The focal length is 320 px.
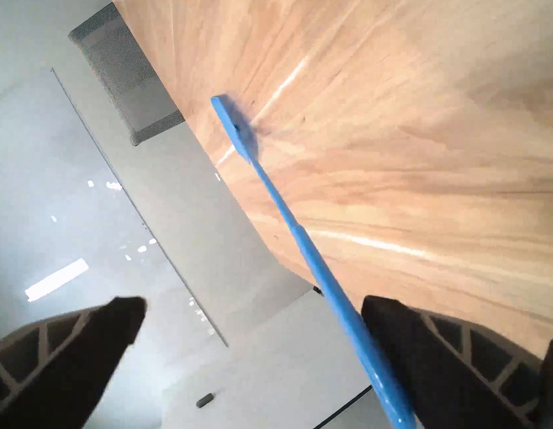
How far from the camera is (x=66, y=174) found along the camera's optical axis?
232.8 cm

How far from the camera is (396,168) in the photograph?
21.1cm

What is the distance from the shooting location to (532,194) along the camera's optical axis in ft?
0.440

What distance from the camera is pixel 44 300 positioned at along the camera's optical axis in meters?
2.312

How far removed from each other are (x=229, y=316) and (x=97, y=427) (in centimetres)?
154.5

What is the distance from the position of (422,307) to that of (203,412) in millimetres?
2130

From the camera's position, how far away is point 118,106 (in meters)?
1.075

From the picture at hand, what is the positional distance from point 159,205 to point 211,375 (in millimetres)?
1373

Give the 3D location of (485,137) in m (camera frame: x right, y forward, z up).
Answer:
(0.095, 0.141, 0.035)

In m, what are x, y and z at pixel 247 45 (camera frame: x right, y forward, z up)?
(-0.025, 0.290, 0.157)

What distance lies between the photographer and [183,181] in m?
2.582

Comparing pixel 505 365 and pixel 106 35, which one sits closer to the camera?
pixel 505 365

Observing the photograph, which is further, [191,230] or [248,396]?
[191,230]

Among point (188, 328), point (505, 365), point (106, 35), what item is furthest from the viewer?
point (188, 328)

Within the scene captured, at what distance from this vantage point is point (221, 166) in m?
0.792

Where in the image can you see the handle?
[337,304]

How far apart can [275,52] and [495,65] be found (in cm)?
17.9

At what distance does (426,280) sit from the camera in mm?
256
